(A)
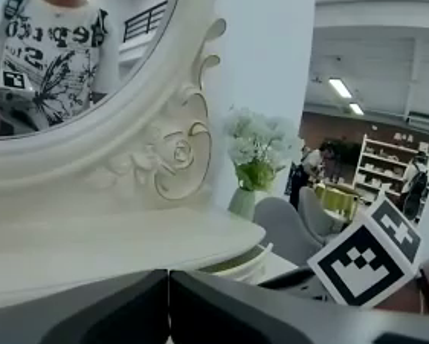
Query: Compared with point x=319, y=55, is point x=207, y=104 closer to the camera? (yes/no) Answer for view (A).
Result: yes
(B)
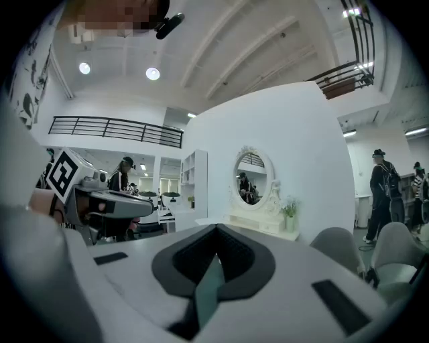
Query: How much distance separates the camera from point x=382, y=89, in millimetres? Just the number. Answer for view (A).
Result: 3651
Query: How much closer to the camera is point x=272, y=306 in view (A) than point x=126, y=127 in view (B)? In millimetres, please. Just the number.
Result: 2751
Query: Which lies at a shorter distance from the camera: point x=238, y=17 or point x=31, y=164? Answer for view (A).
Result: point x=31, y=164
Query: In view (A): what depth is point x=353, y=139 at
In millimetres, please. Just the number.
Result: 4253
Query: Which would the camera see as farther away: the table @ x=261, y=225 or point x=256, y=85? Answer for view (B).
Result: point x=256, y=85
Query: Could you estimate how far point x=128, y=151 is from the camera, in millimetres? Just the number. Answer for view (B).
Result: 2719
